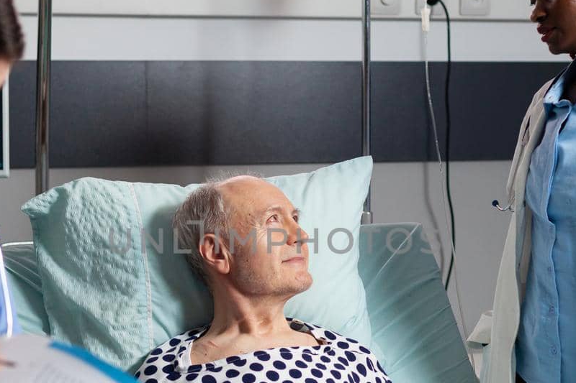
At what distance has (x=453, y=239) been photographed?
9.76 feet

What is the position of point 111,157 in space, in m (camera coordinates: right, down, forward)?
(-0.46, -0.09, 2.77)

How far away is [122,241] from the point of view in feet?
6.73

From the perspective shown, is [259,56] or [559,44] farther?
[259,56]

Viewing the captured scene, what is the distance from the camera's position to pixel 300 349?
74.8 inches

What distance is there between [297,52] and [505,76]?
61cm

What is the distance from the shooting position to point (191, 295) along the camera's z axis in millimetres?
2051

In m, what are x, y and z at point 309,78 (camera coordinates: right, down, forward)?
(0.06, -0.30, 2.88)

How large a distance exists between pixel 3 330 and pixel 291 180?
1173mm

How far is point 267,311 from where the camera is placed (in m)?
1.97

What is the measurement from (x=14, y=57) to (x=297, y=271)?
1.06 m

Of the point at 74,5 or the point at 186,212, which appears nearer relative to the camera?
the point at 186,212

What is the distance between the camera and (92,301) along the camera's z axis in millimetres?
2013

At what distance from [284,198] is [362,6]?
2.79 feet

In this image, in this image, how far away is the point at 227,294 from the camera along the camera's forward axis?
1.97m

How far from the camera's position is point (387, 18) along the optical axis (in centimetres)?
291

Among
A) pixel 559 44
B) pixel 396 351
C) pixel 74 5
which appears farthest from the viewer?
pixel 74 5

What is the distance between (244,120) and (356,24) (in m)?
0.40

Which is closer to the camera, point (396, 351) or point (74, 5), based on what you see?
point (396, 351)

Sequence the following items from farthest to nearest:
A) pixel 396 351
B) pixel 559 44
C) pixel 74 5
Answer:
pixel 74 5, pixel 396 351, pixel 559 44

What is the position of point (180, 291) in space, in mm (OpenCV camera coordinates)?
(-210, 195, 2053)

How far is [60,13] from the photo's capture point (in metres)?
2.70

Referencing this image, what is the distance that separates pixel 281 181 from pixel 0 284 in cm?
115
